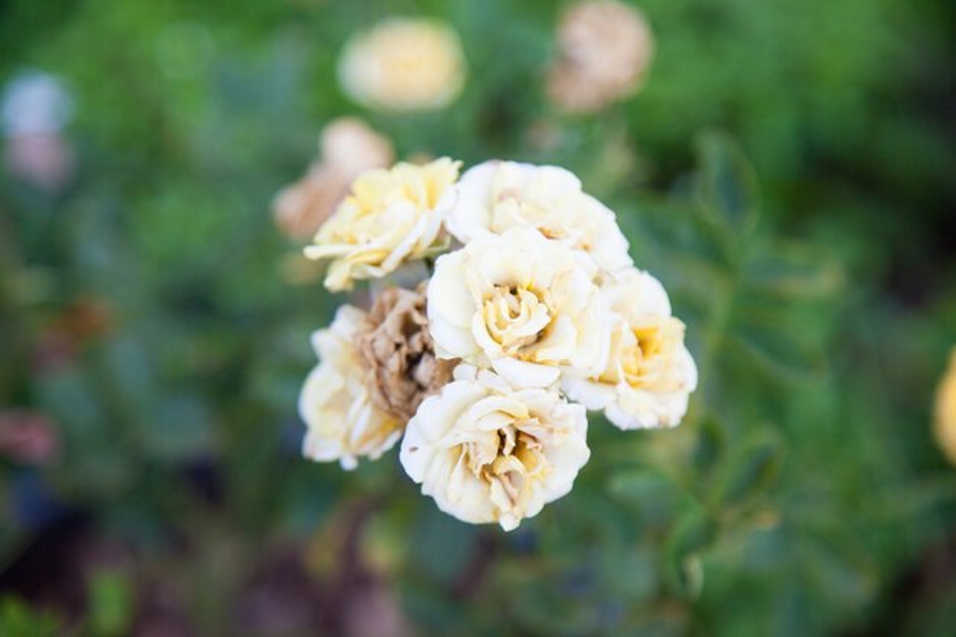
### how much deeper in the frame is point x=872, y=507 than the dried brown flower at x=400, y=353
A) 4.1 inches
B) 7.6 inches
B

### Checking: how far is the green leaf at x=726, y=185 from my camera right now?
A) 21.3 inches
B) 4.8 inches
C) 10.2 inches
A

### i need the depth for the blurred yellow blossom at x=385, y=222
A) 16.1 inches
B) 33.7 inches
A

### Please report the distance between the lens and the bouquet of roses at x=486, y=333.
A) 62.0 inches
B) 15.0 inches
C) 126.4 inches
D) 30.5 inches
B

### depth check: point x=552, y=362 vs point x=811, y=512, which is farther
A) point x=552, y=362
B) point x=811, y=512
B

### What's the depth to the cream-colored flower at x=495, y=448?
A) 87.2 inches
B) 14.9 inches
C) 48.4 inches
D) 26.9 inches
B

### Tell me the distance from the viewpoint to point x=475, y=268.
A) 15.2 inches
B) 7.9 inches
A

